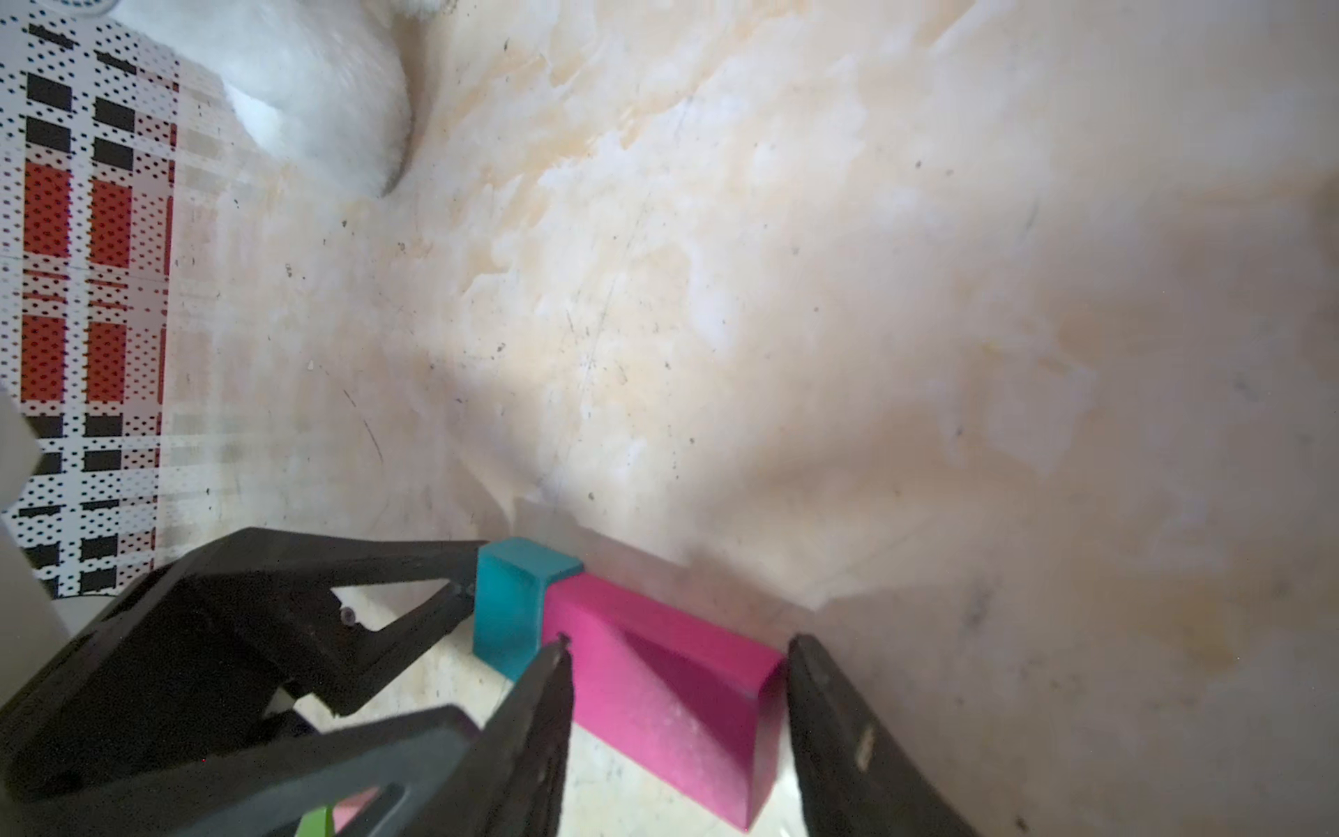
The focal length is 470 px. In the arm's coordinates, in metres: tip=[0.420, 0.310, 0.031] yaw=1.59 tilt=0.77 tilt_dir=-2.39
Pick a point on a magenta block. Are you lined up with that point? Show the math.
Magenta block: at (653, 674)
Spot straight below the gripper: (680, 677)
Offset right in the image ≈ -0.007 m
Offset up in the image ≈ -0.002 m
Image right, in the arm's axes = (cos(yaw), sin(yaw)) = (cos(1.59), sin(1.59)) = (-0.019, 1.000)
Image up, in the arm's axes = (-sin(yaw), cos(yaw)) = (-1.000, -0.019)
Move = offset right × image right + offset up × image up = -0.007 × (-0.019, 1.000) + (-0.002) × (-1.000, -0.019) = (0.002, -0.007) m
New position = tip + move = (0.420, 0.310) + (0.002, -0.007) = (0.422, 0.303) m
Distance to move = √(0.002² + (-0.007)²) = 0.007 m
Lined up (within 0.02 m)? 0.007 < 0.02, so yes
